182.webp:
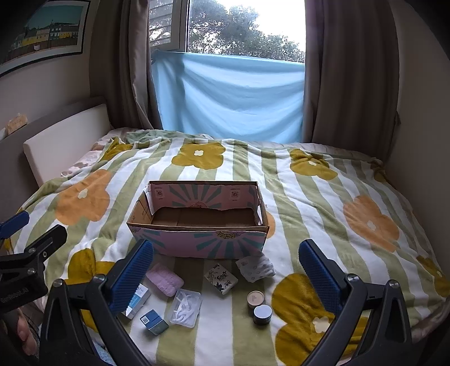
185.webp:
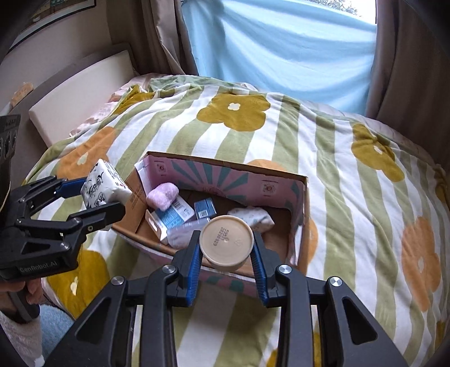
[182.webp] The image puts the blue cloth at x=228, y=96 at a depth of 89.7cm.
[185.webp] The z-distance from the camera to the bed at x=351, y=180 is 37.2cm.
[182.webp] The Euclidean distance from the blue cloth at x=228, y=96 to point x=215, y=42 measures 37.7cm.
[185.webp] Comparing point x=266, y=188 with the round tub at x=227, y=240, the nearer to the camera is the round tub at x=227, y=240.
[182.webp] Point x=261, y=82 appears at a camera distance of 82.4cm.
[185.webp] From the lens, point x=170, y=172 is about 34.9cm away.
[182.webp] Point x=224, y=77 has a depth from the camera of 83.2cm.
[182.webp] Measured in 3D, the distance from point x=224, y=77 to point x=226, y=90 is 8.3cm.
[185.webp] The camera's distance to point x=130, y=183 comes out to 29.4cm.
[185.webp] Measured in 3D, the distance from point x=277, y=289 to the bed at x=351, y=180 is 44.7cm.
